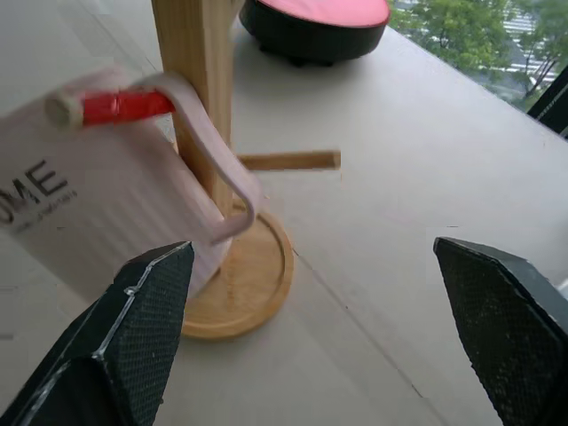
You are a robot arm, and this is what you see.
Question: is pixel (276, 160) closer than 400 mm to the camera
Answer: Yes

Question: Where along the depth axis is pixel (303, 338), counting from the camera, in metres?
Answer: About 0.236 m.

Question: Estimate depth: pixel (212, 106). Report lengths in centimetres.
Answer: 14.4 cm.

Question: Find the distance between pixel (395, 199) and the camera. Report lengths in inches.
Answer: It's 13.0 in away.

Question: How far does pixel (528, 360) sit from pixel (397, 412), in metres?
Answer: It comes to 0.179 m.

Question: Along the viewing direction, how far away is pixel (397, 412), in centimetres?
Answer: I'd say 21.3 cm.

